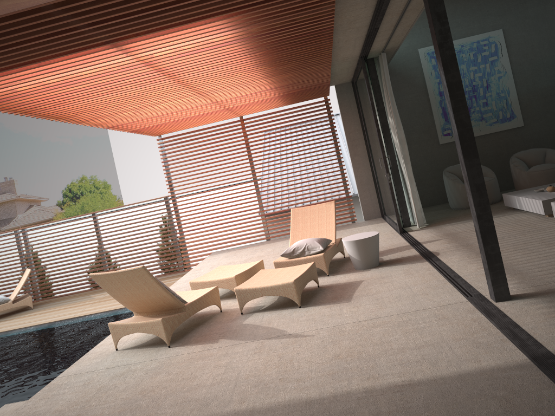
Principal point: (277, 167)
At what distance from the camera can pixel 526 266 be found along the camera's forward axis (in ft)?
14.9

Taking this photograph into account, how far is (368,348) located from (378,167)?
5.66 meters

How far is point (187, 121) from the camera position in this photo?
9.49m

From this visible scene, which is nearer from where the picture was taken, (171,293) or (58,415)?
(58,415)

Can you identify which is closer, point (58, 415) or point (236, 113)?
point (58, 415)

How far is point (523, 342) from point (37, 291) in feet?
35.7

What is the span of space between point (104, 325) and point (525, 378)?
6.31m

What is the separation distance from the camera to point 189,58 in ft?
16.5

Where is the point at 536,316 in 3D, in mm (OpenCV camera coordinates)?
(1817, 1043, 3355)

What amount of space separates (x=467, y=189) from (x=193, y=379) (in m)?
2.62

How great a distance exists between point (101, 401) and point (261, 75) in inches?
178

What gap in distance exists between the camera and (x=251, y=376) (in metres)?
3.45

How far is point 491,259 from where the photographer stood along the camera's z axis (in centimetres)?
379

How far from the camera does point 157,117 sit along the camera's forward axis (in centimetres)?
828

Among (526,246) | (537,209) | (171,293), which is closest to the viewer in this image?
(171,293)

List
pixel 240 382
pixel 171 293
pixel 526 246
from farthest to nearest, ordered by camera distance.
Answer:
pixel 526 246, pixel 171 293, pixel 240 382

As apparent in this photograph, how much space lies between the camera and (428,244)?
647 cm

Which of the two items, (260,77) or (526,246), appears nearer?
(526,246)

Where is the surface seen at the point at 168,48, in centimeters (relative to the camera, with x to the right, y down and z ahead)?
(-105, -115, 459)

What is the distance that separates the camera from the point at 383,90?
8.39 meters

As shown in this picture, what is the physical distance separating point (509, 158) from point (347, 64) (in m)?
4.25

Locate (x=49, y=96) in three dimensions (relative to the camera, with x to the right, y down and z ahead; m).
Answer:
(-2.58, -0.81, 5.42)

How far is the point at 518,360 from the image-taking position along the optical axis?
284 cm
